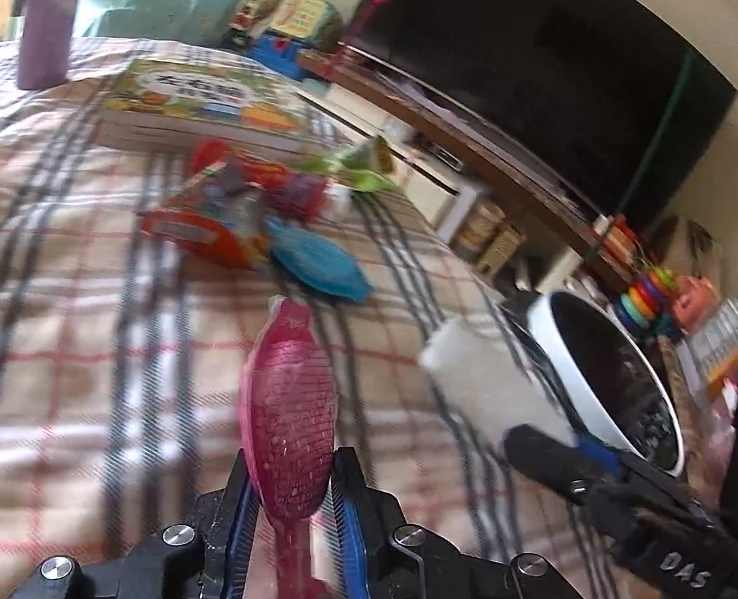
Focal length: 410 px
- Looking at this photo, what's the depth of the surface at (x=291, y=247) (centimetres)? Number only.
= 21.8
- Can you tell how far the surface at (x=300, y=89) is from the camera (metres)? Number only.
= 1.296
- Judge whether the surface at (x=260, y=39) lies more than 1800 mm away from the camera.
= no
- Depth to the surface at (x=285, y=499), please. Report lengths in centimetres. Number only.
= 8.8
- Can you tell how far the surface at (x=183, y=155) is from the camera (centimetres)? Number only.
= 27.0
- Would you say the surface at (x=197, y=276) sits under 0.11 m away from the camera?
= no
